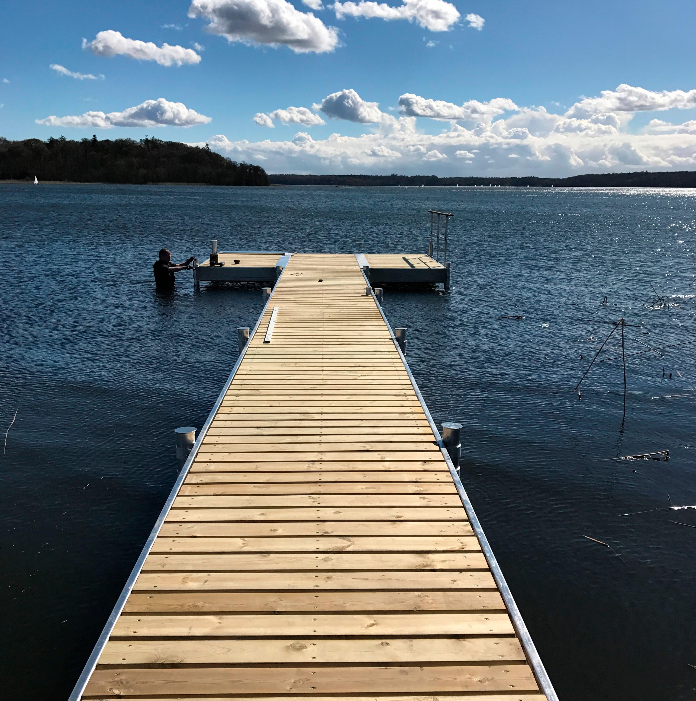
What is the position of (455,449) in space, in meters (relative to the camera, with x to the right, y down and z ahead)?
(1.14, 1.04, 6.23)

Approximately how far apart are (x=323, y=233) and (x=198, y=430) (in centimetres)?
3624

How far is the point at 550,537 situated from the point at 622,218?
79.1 meters

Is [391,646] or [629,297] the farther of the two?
[629,297]

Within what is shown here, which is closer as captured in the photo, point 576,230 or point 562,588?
point 562,588

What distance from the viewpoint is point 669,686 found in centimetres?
477

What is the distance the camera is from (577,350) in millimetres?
13922

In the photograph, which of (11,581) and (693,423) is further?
(693,423)

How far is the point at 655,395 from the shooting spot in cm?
1096

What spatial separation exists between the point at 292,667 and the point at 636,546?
484cm

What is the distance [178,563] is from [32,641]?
1.96m

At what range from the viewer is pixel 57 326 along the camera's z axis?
15.2 metres

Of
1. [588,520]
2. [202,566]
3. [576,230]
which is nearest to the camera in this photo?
[202,566]

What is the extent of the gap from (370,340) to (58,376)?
6.14 metres

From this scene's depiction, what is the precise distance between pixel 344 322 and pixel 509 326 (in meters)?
6.36

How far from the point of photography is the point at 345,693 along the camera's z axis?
10.4 ft

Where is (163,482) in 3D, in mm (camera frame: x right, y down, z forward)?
(-2409, 1722, 7707)

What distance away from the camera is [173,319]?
16.5 m

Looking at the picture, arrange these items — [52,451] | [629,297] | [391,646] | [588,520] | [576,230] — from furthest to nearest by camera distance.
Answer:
[576,230], [629,297], [52,451], [588,520], [391,646]

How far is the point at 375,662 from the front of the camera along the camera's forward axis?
3.36 meters

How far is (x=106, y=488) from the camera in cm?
755

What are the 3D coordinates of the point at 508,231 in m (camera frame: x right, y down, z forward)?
(13.79, -10.21, 50.59)

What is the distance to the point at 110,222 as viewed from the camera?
1916 inches
